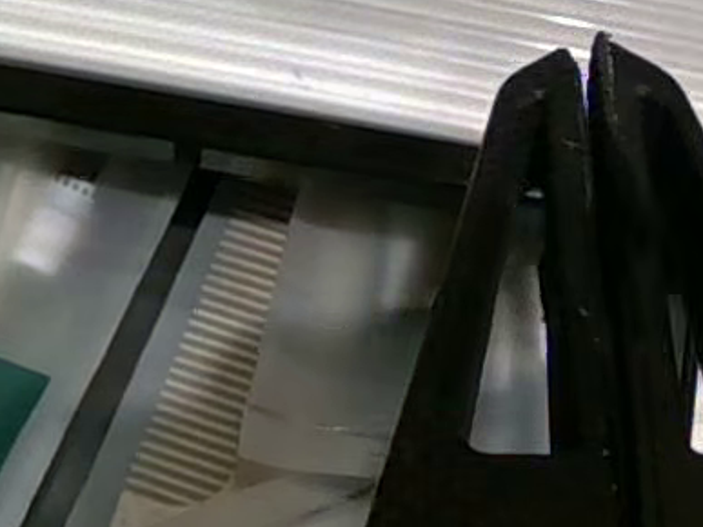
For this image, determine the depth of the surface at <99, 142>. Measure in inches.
7.3in or so.

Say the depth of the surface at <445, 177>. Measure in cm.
About 17.6cm from the camera.

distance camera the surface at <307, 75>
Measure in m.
That's 0.181m.

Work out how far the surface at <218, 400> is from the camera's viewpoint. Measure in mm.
210mm from the camera.

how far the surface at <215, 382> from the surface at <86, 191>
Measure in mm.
Approximately 41mm.

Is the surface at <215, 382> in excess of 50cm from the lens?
no

